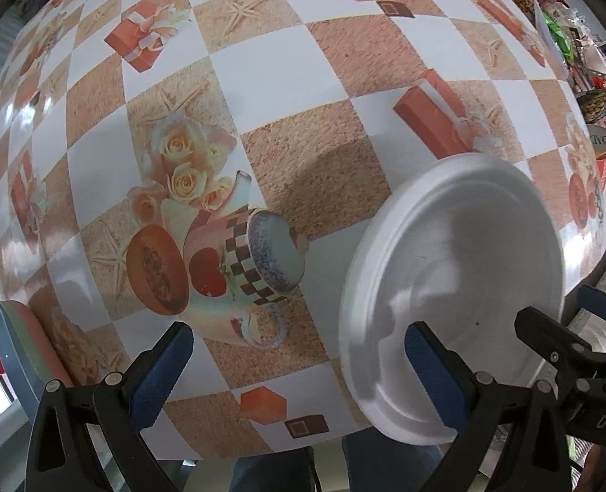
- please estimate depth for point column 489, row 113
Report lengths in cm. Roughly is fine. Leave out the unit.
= 12
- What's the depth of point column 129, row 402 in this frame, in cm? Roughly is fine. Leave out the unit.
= 5
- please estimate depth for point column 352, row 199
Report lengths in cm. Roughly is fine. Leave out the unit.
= 12
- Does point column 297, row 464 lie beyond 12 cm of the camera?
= Yes.
